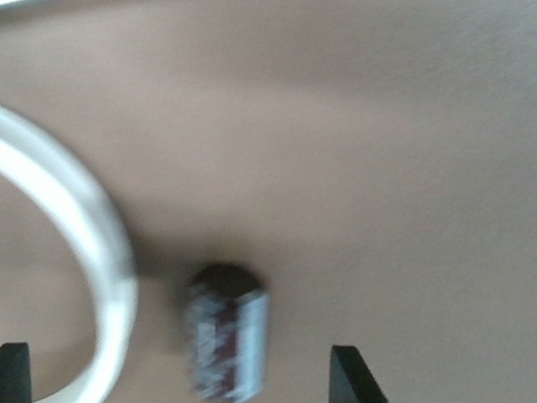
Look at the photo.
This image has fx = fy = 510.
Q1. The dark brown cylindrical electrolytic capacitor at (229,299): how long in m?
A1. Around 0.053 meters long.

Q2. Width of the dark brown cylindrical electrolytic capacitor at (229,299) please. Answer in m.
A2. My estimate is 0.029 meters.

